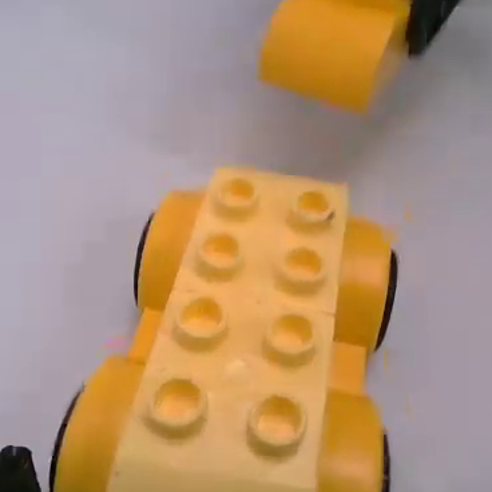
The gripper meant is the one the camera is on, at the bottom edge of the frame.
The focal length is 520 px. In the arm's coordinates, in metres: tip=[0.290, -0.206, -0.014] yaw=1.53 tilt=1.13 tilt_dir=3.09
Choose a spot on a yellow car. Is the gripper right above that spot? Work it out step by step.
Yellow car: at (238, 366)
Going straight down, the gripper lands at: (290, 479)
Error right in the image ≈ -0.010 m
Error up in the image ≈ 0.016 m
Image right, in the arm's axes = (cos(yaw), sin(yaw)) = (cos(1.53), sin(1.53)) = (0.041, 0.999)
Image up, in the arm's axes = (-sin(yaw), cos(yaw)) = (-0.999, 0.041)
Move = error right × image right + error up × image up = -0.010 × (0.041, 0.999) + 0.016 × (-0.999, 0.041) = (-0.016, -0.009) m
New position = tip + move = (0.290, -0.206) + (-0.016, -0.009) = (0.274, -0.215) m
Length of the move = √((-0.016)² + (-0.009)²) = 0.018 m
Lined up (within 0.02 m)? 0.018 < 0.02, so yes
